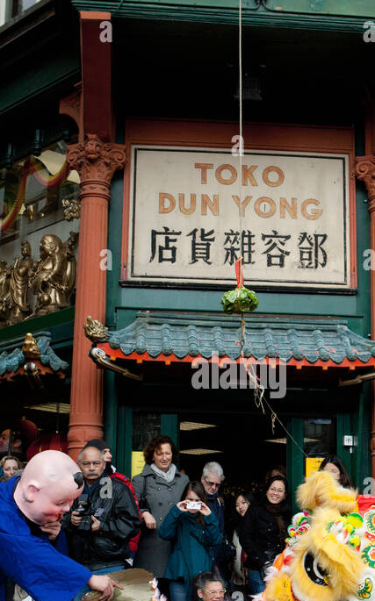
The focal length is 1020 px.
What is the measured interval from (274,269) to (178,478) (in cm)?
334

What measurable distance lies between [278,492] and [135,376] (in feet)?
7.74

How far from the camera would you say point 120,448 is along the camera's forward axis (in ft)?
35.4

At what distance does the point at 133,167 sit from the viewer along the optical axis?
38.1 ft

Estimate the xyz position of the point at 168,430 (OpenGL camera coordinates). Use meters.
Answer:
(-0.21, -1.40, -10.97)

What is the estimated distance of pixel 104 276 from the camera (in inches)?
439

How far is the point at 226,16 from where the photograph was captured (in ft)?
35.2

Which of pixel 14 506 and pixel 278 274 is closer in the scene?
pixel 14 506

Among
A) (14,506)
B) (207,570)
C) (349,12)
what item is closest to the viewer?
(14,506)

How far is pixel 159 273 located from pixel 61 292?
137 centimetres

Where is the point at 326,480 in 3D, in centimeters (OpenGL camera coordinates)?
(71, -92, -514)

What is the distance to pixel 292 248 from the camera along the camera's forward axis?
1146 centimetres

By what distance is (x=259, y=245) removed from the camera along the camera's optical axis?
11451 millimetres

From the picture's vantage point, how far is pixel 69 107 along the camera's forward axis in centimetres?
1206

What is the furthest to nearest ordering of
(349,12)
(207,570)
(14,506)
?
(349,12) → (207,570) → (14,506)

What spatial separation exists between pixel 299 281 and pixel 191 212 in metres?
1.40

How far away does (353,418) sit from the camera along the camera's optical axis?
11.1 meters

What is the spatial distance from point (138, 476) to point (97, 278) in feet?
9.36

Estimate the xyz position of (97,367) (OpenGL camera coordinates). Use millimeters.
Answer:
(-942, -699, -10714)

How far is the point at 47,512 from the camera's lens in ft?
16.0

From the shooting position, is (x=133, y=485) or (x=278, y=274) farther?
(x=278, y=274)

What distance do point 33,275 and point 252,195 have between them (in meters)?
2.90

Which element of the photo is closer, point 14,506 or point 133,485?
point 14,506
